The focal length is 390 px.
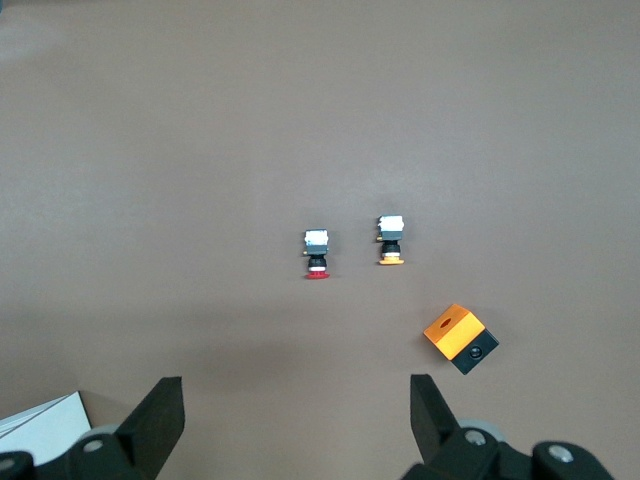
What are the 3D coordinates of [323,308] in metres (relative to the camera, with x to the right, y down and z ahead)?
(0.002, 0.111, 0.641)

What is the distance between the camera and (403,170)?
632 mm

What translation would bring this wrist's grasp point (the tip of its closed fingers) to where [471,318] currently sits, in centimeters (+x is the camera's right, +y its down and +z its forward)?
(22.9, 5.3, 40.0)

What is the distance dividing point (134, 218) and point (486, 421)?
26.70 inches

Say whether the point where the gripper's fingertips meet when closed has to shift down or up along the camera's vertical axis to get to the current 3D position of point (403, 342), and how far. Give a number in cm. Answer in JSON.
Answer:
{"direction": "down", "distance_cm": 10.7}

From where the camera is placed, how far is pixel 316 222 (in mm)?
638

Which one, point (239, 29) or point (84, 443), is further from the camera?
point (239, 29)

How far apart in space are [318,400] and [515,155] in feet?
1.702

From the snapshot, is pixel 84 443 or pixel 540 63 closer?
pixel 84 443

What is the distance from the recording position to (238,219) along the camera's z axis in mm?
641

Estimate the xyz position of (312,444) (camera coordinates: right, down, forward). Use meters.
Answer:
(-0.017, 0.342, 0.648)

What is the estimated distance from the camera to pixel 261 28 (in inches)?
24.79

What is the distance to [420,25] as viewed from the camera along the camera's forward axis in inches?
24.61

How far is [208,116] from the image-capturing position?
0.636 meters

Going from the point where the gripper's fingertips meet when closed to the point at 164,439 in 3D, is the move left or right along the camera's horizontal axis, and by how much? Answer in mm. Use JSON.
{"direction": "left", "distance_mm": 44}

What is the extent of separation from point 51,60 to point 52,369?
0.518 metres

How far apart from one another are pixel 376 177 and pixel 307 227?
13.9 cm

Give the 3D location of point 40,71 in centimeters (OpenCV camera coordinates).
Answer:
(-46.9, -28.3, 63.8)

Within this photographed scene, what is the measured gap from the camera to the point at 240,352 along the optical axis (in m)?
0.644

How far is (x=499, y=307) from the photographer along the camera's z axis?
636 mm

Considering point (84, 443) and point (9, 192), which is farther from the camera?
point (9, 192)

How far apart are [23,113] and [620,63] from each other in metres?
0.984

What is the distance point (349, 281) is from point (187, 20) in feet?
1.659

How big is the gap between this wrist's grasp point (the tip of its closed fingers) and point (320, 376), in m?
0.507

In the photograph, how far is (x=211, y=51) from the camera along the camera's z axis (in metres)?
0.632
